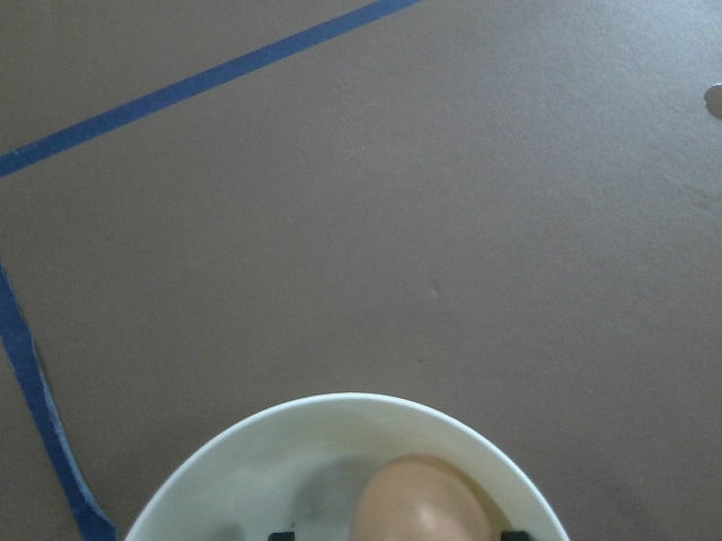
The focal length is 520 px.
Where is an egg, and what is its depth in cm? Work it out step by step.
Location: (419, 500)
Edges: (361, 498), (484, 498)
Span in pixels = 484 - 361 = 123 px
True span ≈ 3.8 cm
Depth = focal length * true span / span in pixels = 520 * 3.8 / 123 = 16.1 cm
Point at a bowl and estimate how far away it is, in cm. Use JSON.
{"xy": [350, 398], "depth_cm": 16.4}
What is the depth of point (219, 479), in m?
0.160
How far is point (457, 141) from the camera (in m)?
0.236
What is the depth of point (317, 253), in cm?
21.0
